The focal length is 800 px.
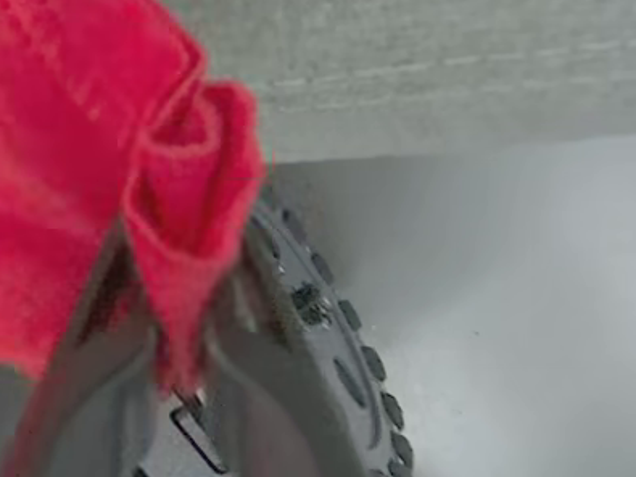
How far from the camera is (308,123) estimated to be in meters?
0.115

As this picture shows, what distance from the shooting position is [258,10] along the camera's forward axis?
102 millimetres

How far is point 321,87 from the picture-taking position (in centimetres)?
11.0

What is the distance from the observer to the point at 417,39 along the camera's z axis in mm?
105

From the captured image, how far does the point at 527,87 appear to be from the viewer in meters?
0.111
